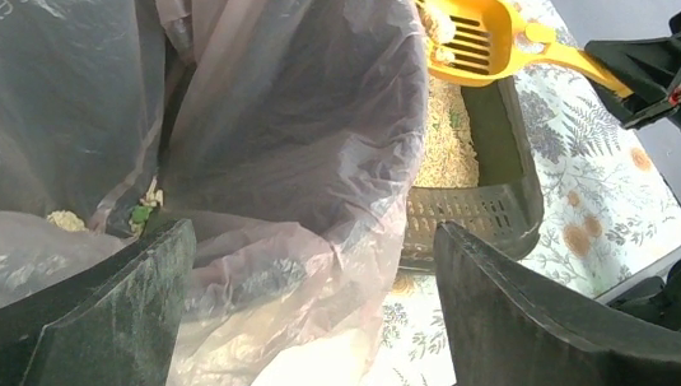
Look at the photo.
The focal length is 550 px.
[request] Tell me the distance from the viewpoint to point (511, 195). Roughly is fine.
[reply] Approx. 52 cm.
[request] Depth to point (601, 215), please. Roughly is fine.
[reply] Approx. 69 cm.
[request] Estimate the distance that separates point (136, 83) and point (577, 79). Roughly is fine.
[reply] Approx. 67 cm.
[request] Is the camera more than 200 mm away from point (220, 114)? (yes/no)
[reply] Yes.
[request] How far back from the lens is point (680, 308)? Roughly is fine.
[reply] Approx. 53 cm.
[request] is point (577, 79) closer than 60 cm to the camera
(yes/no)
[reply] No.
